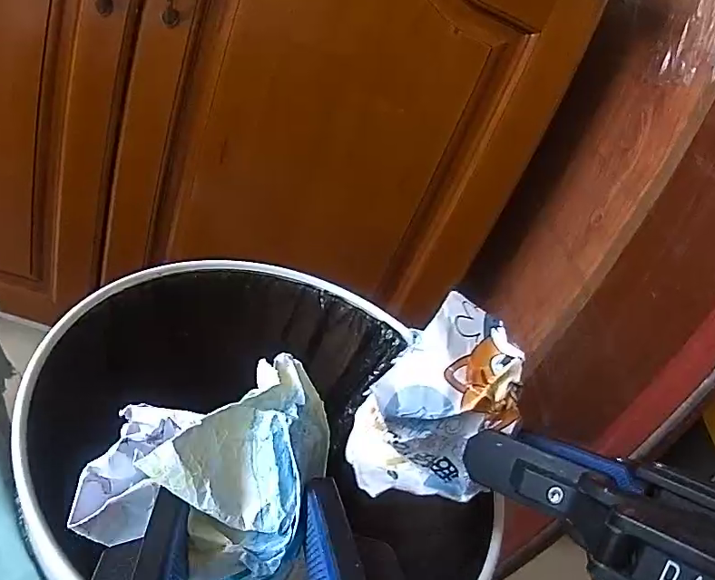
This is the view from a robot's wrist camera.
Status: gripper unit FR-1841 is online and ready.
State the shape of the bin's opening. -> The bin's opening is round.
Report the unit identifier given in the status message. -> FR-1841
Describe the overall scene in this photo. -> Two black grippers with blue parts are holding crumpled, paper-like pieces over a round bin with a dark interior and a pale rim. Another crumpled whitish piece is visible at the left inside the bin's opening. Brown wooden cabinet doors stand behind it.
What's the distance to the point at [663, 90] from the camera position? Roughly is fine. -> Its depth is about 0.52 m.
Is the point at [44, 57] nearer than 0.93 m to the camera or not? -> yes
